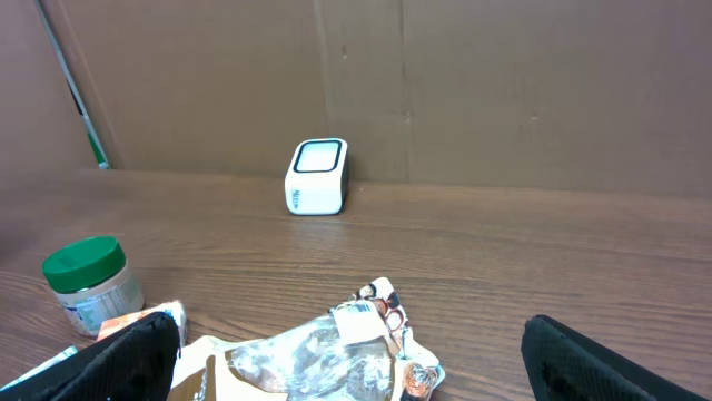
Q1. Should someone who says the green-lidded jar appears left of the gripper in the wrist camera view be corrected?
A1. no

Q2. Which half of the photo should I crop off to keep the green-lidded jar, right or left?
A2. right

